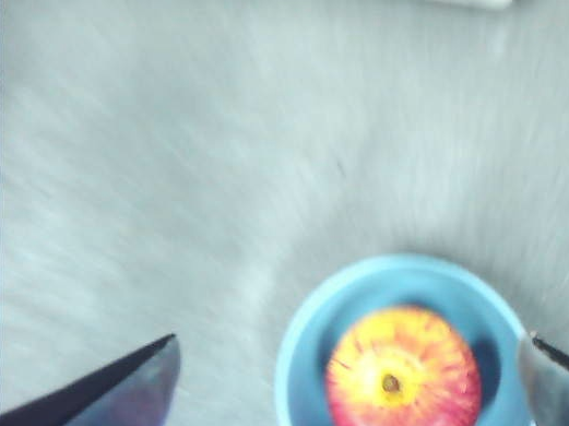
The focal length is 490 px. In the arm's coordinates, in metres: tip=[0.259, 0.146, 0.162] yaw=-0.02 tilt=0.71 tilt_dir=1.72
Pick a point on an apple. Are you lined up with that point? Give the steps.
Apple: at (403, 383)
Going straight down, the gripper lands at: (382, 375)
Error right in the picture: about 0.010 m
Error up in the picture: about -0.004 m
Picture right, in the arm's axes = (cos(yaw), sin(yaw)) = (cos(-0.02), sin(-0.02)) = (1.000, -0.020)
Picture up, in the arm's axes = (-sin(yaw), cos(yaw)) = (0.020, 1.000)
Move = error right * picture right + error up * picture up = 0.010 * (1.000, -0.020) + (-0.004) * (0.020, 1.000) = (0.010, -0.004) m
New position = tip + move = (0.259, 0.146) + (0.010, -0.004) = (0.269, 0.142) m
Length of the move = sqrt(0.010^2 + (-0.004)^2) = 0.011 m
Lined up (within 0.02 m)? 0.011 < 0.02, so yes
